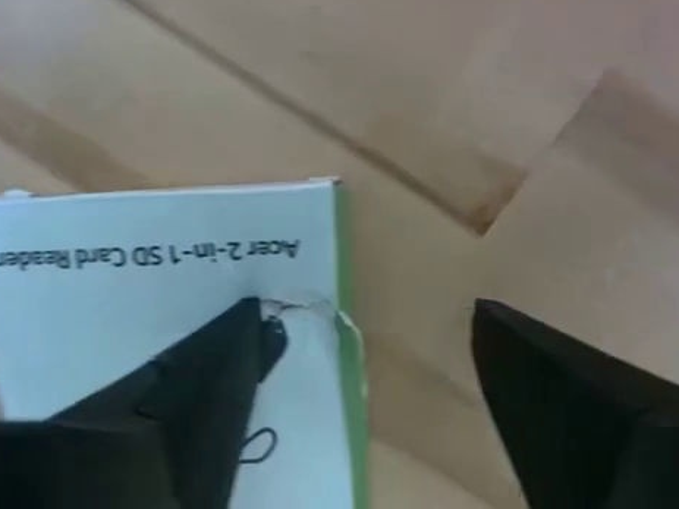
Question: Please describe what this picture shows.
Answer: The picture shows a white box with printed text lying on a light wooden surface, with two dark gripper fingers reaching in from the lower part of the view.

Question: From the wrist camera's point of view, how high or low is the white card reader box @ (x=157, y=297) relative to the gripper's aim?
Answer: Up: 1.0 cm

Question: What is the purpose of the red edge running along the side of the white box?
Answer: The edge along the side of the white box is green, not red.

